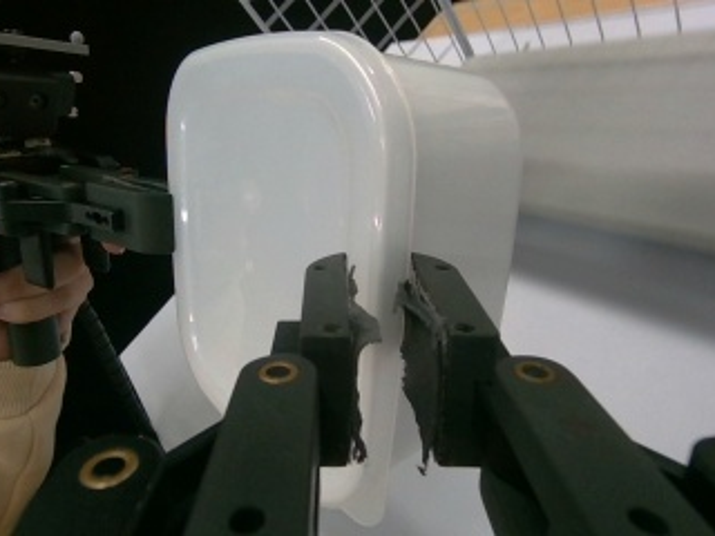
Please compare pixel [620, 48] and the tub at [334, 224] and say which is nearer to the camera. Should be the tub at [334, 224].
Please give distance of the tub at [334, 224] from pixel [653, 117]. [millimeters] My estimate is 270 mm.
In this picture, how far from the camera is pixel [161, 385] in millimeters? It's about 442 mm away.
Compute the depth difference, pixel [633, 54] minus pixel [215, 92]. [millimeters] 183 mm more distance.
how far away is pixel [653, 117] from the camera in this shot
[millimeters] Depth: 295 mm.
